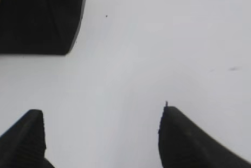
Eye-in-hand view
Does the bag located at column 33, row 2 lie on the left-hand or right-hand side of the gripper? left
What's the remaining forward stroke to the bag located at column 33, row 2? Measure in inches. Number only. 10.1
